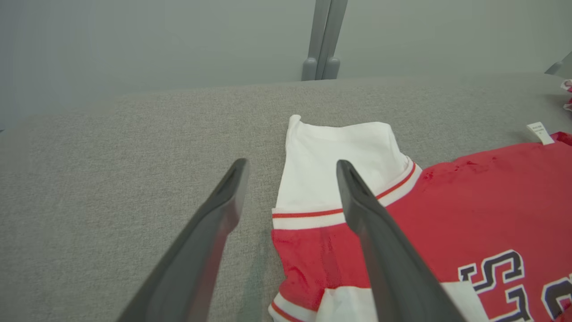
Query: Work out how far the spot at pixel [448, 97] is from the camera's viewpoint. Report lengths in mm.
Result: It's about 323 mm away.
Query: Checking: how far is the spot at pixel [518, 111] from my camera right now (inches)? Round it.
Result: It's roughly 12 in from the lens.
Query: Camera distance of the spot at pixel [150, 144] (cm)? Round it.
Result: The camera is 23 cm from the spot at pixel [150, 144].
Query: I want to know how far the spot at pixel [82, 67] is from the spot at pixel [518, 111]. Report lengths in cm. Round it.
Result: I'd say 88 cm.
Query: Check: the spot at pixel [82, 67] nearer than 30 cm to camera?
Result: no
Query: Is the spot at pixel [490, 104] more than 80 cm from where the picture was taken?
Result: no
